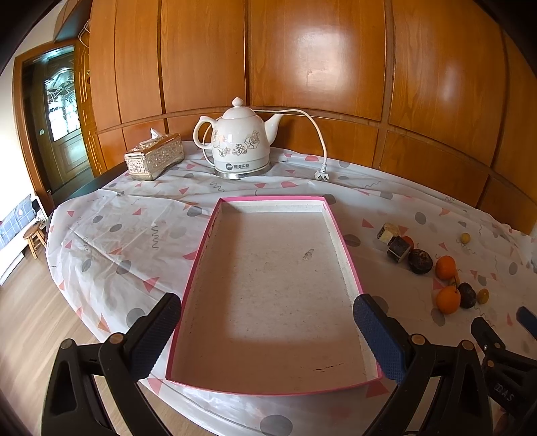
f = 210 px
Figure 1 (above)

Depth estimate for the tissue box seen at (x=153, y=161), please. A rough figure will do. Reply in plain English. In this image, the depth of the tissue box seen at (x=153, y=161) is roughly 50 centimetres.
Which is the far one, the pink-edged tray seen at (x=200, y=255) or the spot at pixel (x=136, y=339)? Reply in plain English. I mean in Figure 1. Depth comparison of the pink-edged tray seen at (x=200, y=255) and the spot at pixel (x=136, y=339): the farther is the pink-edged tray seen at (x=200, y=255).
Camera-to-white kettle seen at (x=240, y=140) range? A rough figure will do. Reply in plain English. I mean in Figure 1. The distance between the lens and the white kettle seen at (x=240, y=140) is 43 centimetres.
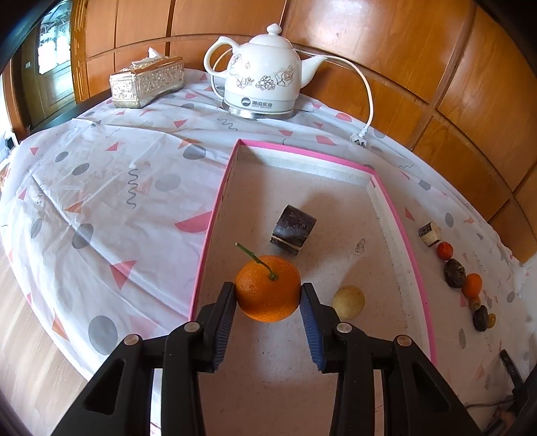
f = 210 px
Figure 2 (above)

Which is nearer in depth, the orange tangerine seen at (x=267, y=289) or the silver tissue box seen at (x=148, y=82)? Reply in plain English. The orange tangerine seen at (x=267, y=289) and the silver tissue box seen at (x=148, y=82) differ in depth, and the closer of them is the orange tangerine.
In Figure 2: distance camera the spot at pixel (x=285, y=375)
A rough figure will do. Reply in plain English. The spot at pixel (x=285, y=375) lies at roughly 12 centimetres from the camera.
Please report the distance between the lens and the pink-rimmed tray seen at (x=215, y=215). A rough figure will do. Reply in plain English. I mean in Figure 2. The distance between the lens and the pink-rimmed tray seen at (x=215, y=215) is 15 centimetres.
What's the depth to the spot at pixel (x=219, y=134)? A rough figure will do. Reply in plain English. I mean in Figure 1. Looking through the camera, the spot at pixel (x=219, y=134) is about 44 centimetres away.
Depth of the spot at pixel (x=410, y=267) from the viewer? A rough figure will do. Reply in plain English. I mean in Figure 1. The spot at pixel (x=410, y=267) lies at roughly 26 centimetres from the camera.
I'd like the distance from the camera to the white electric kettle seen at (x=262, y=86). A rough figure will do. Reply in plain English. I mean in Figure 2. Seen from the camera, the white electric kettle seen at (x=262, y=86) lies at a depth of 28 centimetres.
